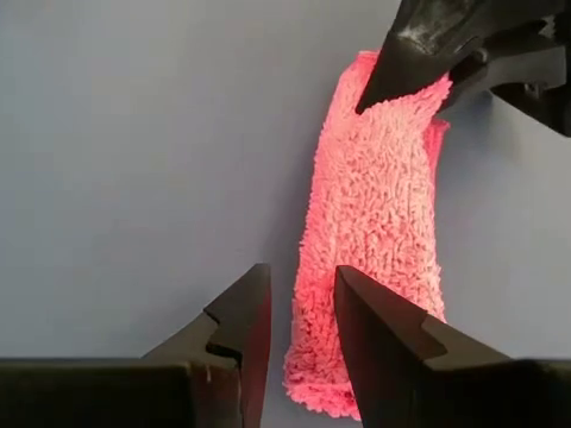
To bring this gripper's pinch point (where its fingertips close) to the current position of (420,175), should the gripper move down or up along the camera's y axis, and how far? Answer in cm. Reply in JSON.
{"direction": "up", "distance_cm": 3.2}

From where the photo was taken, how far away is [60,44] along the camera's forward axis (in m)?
0.143

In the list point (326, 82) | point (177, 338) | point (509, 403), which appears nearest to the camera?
point (509, 403)

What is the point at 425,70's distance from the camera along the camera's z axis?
0.143 metres

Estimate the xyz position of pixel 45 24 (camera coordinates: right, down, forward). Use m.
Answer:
(-0.093, -0.074, 0.143)

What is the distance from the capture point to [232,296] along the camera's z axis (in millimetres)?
81

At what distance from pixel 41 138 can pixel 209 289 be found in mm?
79

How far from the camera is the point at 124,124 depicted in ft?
0.476

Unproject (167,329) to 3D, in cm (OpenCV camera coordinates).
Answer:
(-4.0, 3.9, 12.8)

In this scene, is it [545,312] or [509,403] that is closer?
[509,403]

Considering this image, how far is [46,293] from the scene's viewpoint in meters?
0.114

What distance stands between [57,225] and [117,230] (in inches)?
0.73

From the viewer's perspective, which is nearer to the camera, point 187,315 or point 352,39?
point 187,315

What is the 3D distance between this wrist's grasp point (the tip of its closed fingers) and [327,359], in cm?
2.5

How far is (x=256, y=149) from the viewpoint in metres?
0.170

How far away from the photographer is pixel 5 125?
0.405 feet

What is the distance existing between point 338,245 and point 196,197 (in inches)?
2.34

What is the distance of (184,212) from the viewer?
5.72 inches

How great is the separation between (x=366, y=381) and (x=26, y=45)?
0.160 m

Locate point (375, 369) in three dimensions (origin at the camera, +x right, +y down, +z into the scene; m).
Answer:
(0.018, 0.031, 0.077)

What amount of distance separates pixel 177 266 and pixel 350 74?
10.2 centimetres

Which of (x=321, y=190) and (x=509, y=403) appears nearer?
(x=509, y=403)

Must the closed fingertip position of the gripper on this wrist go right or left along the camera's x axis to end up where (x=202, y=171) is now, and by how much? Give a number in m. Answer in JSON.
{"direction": "left", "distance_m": 0.038}

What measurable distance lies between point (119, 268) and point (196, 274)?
27 mm

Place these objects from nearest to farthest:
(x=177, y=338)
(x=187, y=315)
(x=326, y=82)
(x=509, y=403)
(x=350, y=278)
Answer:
(x=509, y=403)
(x=177, y=338)
(x=350, y=278)
(x=187, y=315)
(x=326, y=82)

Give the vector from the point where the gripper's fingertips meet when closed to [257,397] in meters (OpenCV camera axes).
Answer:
(-0.010, 0.018, -0.033)

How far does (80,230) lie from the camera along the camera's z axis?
0.125 metres
